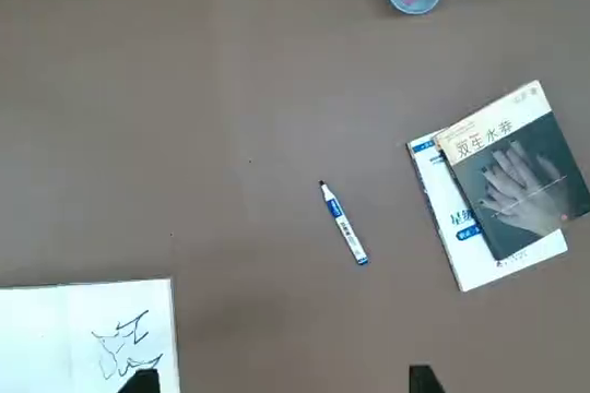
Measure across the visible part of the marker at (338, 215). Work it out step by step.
True span ≈ 13.8 cm
Edges: (320, 180), (364, 263)
Span in the image = sqrt((364 - 320)^2 + (263 - 180)^2) = 94 px
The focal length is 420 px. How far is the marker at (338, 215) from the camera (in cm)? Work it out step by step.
Distance from the camera = focal length * true span / span in the image = 420 * 13.8 / 94 = 61.7 cm
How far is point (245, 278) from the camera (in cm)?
62.4
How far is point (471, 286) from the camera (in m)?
0.635
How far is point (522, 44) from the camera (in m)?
0.622
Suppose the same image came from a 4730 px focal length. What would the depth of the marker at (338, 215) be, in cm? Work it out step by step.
Distance from the camera = focal length * true span / span in the image = 4730 * 13.8 / 94 = 694.4 cm
